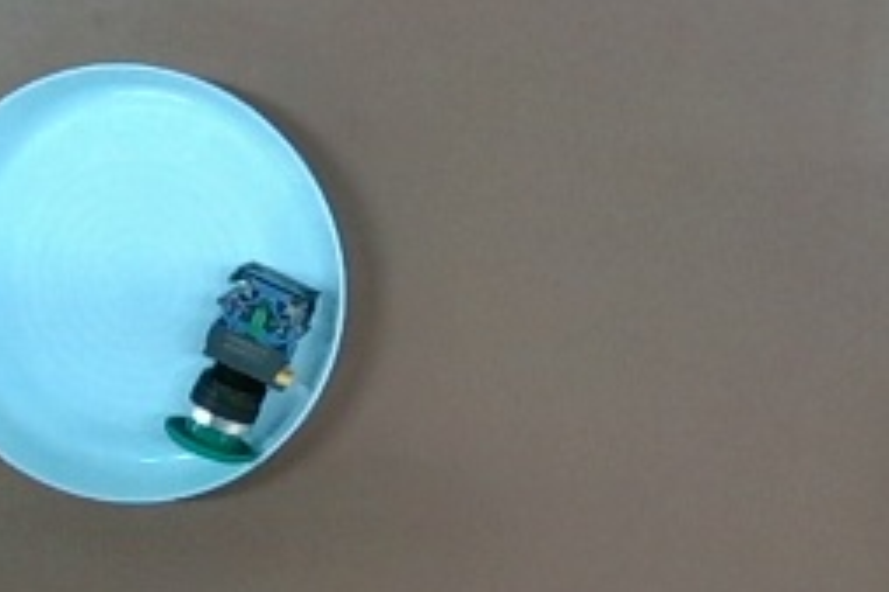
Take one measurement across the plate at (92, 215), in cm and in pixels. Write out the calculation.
Actual span: about 18.4 cm
Edges: (127, 64), (127, 502)
Span in the image = 502 - 64 = 438 px
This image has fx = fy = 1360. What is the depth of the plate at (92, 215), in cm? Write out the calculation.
Depth = focal length * actual span / span in the image = 1360 * 18.4 / 438 = 57.1 cm
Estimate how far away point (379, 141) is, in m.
0.571
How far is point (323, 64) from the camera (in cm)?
56.9
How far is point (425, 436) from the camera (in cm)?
58.1
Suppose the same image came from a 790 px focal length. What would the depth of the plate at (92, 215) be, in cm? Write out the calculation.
Depth = focal length * actual span / span in the image = 790 * 18.4 / 438 = 33.2 cm
